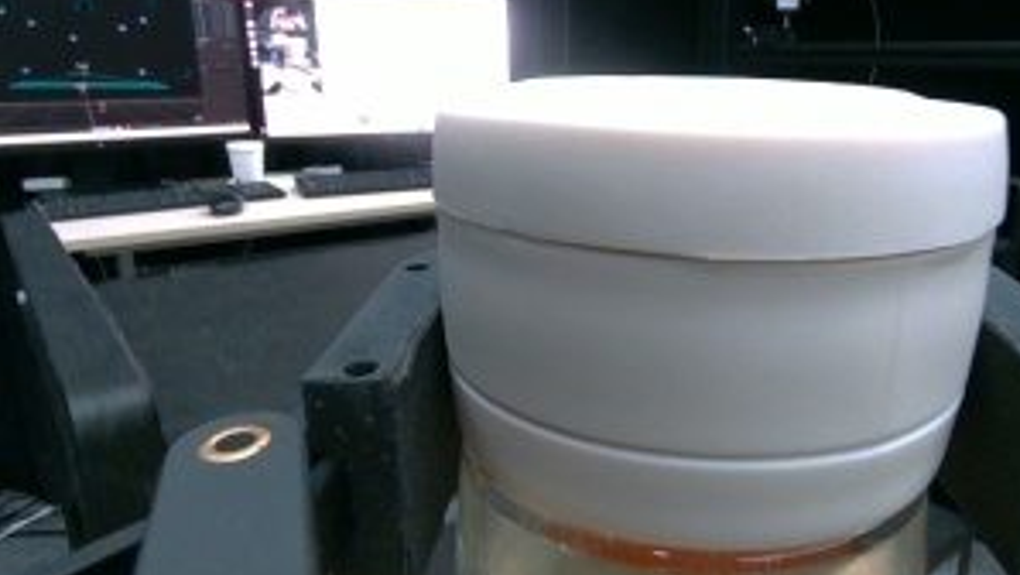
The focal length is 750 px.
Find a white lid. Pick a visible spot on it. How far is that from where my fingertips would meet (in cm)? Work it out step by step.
Where the fingertips would meet: pixel (674, 307), depth ≈ 11.4 cm
White lid: pixel (689, 165), depth ≈ 5.8 cm
Ahead = object depth − fingertip depth = 5.8 − 11.4 = -5.6 cm
Right of the fingertips ≈ -0.3 cm
Down from the fingertips ≈ -1.5 cm
Distance = √(ahead² + right² + down²) = √((-5.6)² + (-0.3)² + (-1.5)²) = 5.8 cm
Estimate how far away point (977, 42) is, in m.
1.122
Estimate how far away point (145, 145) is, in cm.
169.0
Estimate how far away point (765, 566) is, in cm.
7.0
